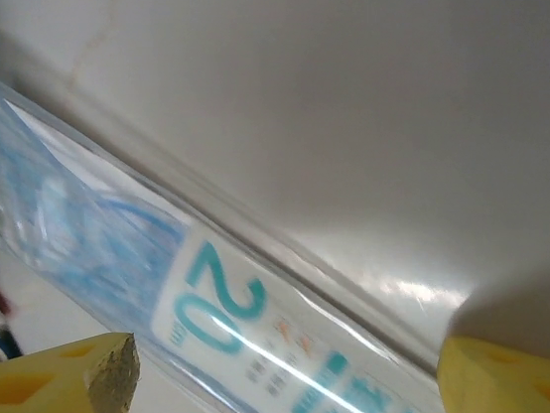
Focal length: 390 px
how far apart point column 152, row 386 and point column 417, row 388
Options: 55 mm | 119 mm
119 mm

distance camera point column 534, row 368
Options: 72 mm | 275 mm | 113 mm | 176 mm
72 mm

In three-dimensional space, how far apart are point column 137, row 280 and point column 534, row 368?
Options: 257 mm | 123 mm | 534 mm | 59 mm
123 mm

Which is closest to the camera between point column 20, row 338 and point column 137, row 280?
Options: point column 20, row 338 | point column 137, row 280
point column 137, row 280

In three-dimensional space, how far apart are point column 20, row 338 and point column 249, row 394?
Options: 335 mm | 80 mm | 164 mm | 39 mm
164 mm

depth from camera for point column 152, row 386
Options: 170 mm | 352 mm | 727 mm
170 mm

What depth does the camera see point column 249, row 394 at?
Options: 651 mm | 137 mm | 63 mm | 299 mm
137 mm

